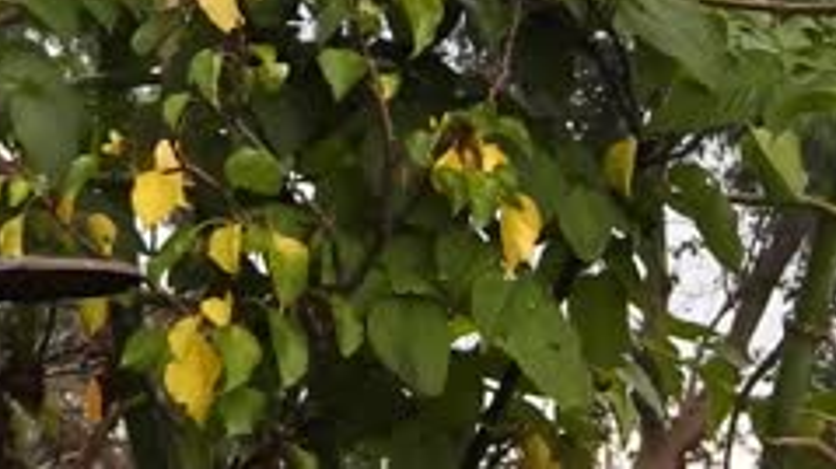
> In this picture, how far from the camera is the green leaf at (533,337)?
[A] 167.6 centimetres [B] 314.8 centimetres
[B] 314.8 centimetres
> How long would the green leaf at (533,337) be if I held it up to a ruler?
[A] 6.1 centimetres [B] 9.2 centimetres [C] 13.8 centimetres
[C] 13.8 centimetres
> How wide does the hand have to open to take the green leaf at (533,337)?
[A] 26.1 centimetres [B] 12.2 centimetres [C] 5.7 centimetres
[C] 5.7 centimetres
